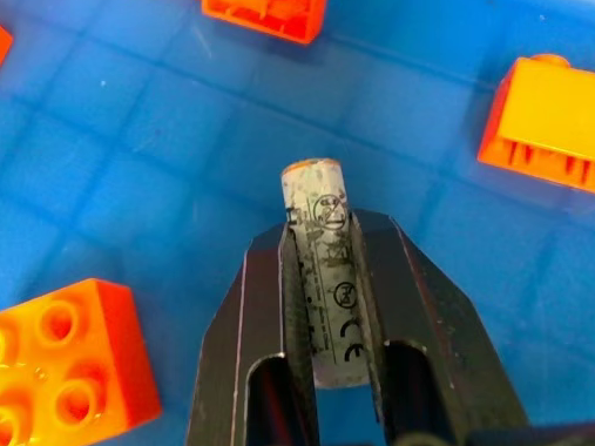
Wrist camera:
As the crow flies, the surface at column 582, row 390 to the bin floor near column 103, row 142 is 13.4 cm.
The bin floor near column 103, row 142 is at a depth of 12.7 cm.
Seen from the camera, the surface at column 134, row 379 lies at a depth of 9.8 cm.
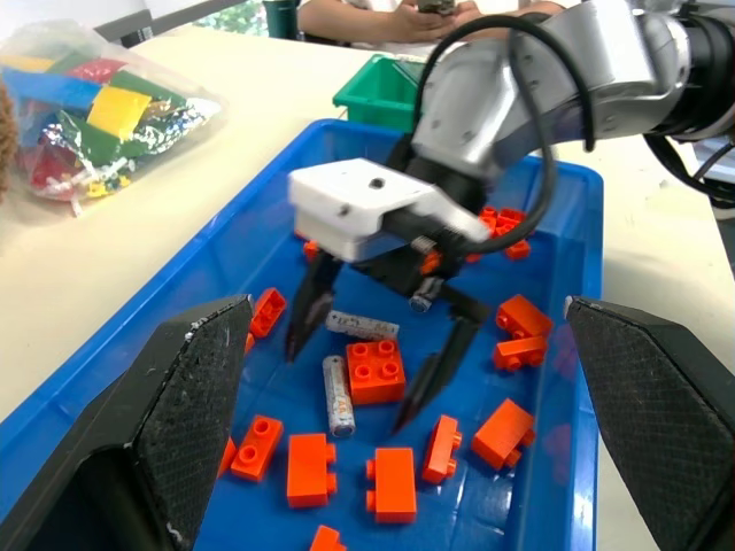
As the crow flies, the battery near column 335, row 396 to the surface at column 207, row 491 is 17.3 cm.
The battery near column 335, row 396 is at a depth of 24.5 cm.
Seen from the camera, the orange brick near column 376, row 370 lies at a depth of 25.5 cm.
